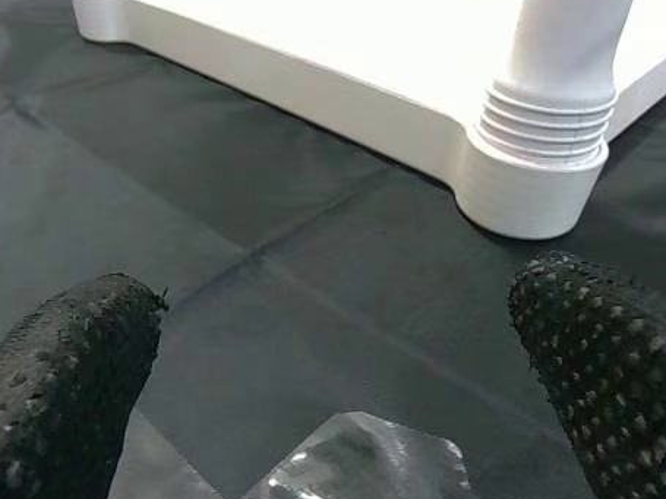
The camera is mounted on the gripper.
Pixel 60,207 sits 22.8 centimeters from the camera.
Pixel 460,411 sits 16.3 centimeters from the camera.
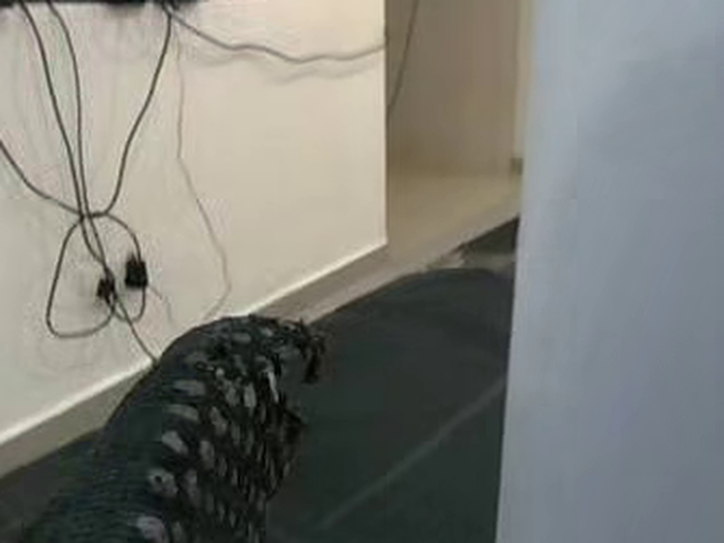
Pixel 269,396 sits 8.3 centimeters from the camera.
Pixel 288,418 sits 8.8 centimeters from the camera.
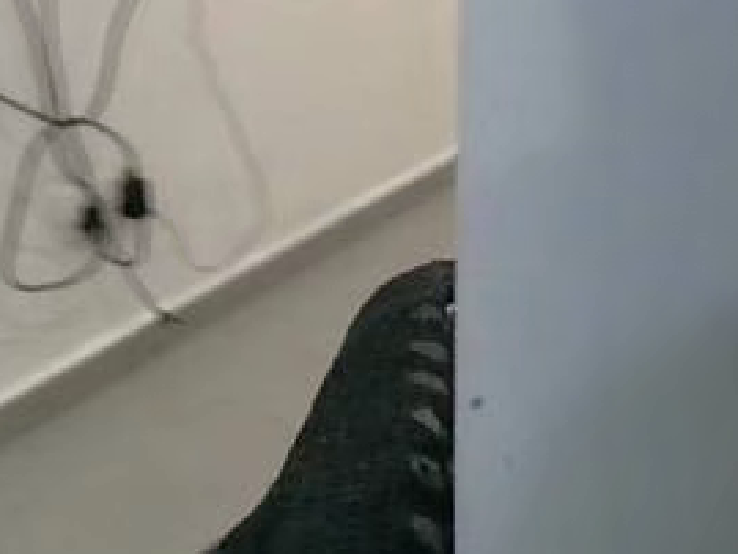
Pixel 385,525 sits 6.4 centimeters from the camera.
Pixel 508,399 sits 6.1 centimeters from the camera.
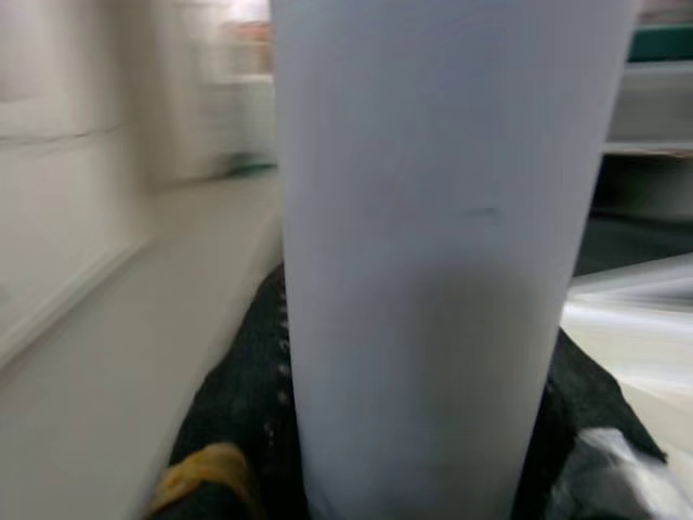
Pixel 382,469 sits 5.5 centimeters from the camera.
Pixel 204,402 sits 5.9 centimeters from the camera.
